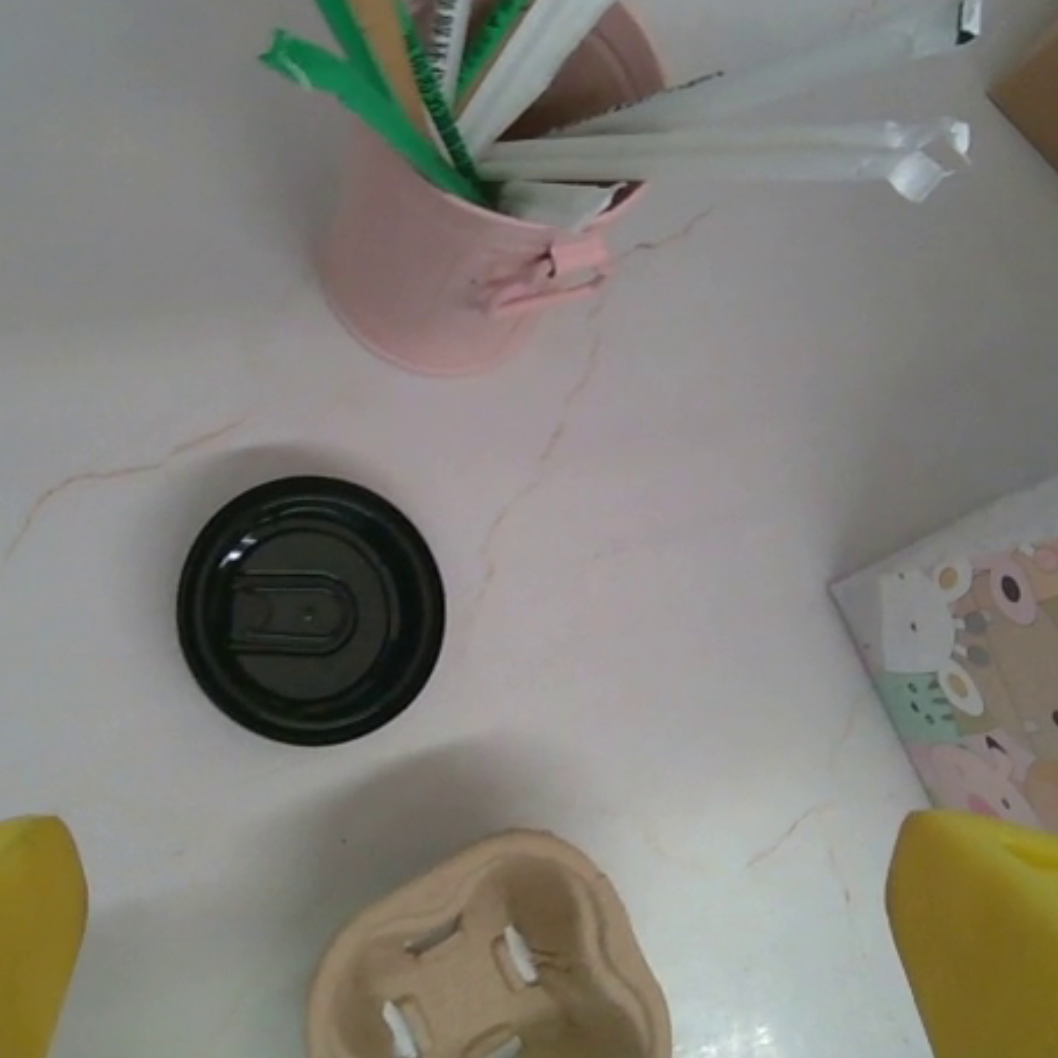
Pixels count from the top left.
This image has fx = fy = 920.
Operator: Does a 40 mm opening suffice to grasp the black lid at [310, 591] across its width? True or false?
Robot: false
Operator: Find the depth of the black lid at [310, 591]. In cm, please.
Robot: roughly 31.7 cm
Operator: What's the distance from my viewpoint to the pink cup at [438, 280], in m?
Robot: roughly 0.288 m
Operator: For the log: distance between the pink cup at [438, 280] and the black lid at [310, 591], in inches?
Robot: roughly 4.5 in
